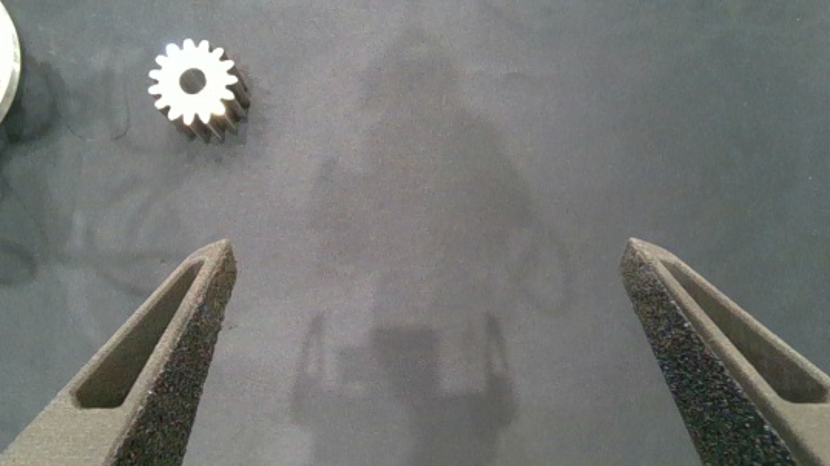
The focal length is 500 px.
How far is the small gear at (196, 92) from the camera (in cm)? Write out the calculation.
Real size ≈ 4.7 cm
Edges: (172, 121), (227, 59)
Size in the image = √((227 − 172)² + (121 − 59)²) = 83 px
Distance from the camera = focal length × real size / size in the image = 500 × 4.7 / 83 = 28.3 cm
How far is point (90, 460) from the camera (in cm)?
6.9
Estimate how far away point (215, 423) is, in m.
0.297
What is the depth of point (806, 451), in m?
0.070
